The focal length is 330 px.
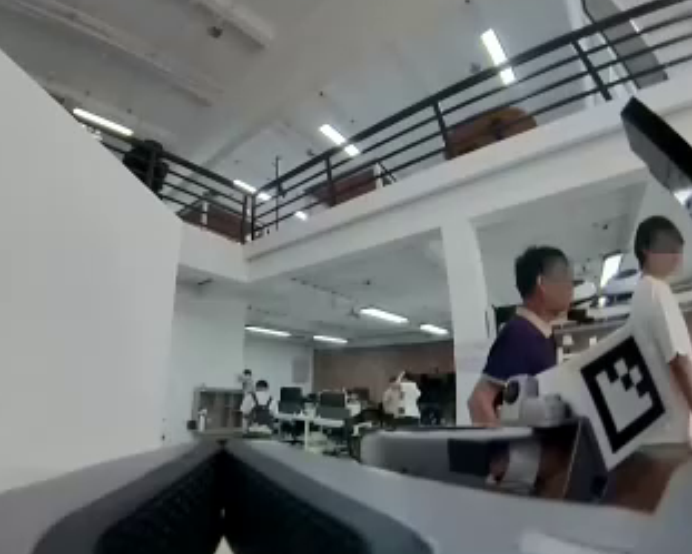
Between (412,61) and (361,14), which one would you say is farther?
(412,61)

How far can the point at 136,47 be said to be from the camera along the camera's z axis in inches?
154.93

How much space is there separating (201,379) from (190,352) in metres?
0.44

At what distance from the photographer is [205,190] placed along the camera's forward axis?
13.583 ft

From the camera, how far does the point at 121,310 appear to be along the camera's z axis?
4.144ft

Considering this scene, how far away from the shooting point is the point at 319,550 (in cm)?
6.3

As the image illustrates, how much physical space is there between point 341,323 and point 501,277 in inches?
122.85

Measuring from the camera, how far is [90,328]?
1.12 meters

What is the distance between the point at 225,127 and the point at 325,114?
219.3 cm

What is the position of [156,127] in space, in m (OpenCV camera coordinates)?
(-3.493, -3.023, 5.528)

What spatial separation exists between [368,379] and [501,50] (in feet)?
20.89

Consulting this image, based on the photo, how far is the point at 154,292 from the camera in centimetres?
142.7

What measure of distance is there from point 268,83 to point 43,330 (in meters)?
4.88

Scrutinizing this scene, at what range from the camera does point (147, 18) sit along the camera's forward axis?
12.016ft

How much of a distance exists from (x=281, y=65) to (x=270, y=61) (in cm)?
32.3

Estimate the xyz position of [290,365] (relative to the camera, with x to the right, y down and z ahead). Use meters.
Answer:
(-1.090, 1.858, 6.850)

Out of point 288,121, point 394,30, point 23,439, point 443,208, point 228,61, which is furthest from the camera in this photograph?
point 288,121

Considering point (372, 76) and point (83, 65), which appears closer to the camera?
point (83, 65)

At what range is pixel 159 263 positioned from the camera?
1482mm

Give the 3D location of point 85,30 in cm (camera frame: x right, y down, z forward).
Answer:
(-343.5, -378.4, 325.4)

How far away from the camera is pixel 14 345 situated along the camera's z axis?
83.4 centimetres

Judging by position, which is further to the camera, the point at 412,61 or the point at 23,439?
the point at 412,61

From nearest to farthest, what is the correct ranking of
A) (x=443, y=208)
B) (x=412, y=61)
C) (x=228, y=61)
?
(x=443, y=208), (x=228, y=61), (x=412, y=61)
